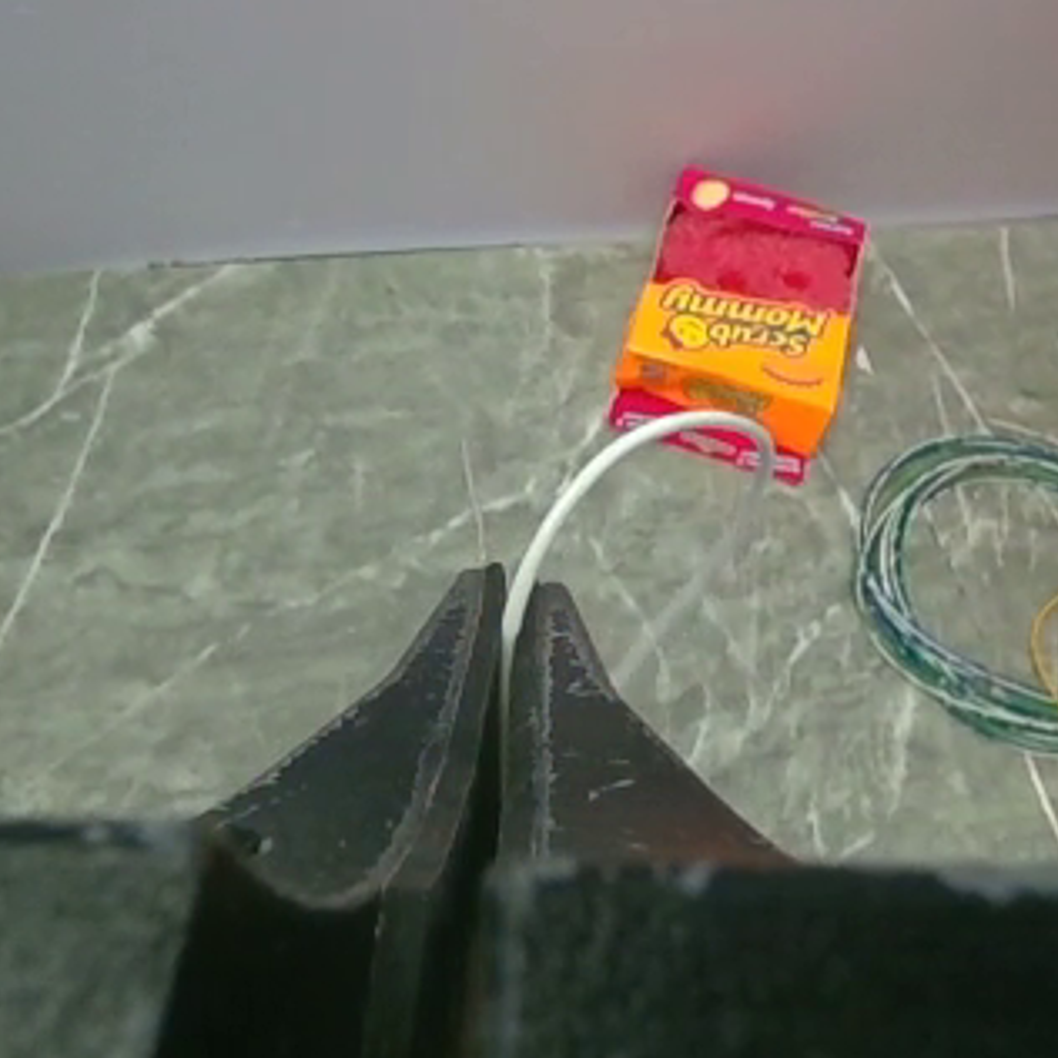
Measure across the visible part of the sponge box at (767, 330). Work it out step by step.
Actual size ≈ 10.5 cm
Edge pixels: (644, 295), (850, 355)
Apparent size = √((850 − 644)² + (355 − 295)²) = 215 px
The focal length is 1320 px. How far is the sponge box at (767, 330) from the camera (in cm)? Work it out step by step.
Depth = focal length × actual size / apparent size = 1320 × 10.5 / 215 = 64.5 cm
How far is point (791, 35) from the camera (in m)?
0.626
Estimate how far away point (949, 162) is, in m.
0.735
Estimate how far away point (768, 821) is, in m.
0.549
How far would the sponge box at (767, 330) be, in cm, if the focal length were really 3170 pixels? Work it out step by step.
Depth = focal length × actual size / apparent size = 3170 × 10.5 / 215 = 154.8 cm
